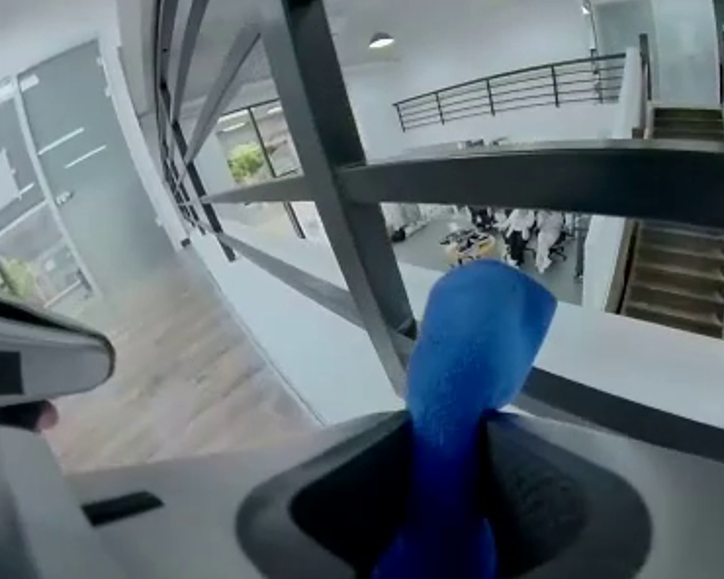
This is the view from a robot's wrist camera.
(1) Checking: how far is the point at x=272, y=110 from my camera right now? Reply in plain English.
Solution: It's 6.32 m away.
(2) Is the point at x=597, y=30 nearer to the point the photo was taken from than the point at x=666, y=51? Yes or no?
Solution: no
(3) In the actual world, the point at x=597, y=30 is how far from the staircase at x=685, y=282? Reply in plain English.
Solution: The distance is about 5.78 m.
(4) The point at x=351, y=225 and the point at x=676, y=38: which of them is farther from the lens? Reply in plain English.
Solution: The point at x=676, y=38 sits farther back.
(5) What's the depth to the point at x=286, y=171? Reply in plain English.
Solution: Depth: 6.90 m.
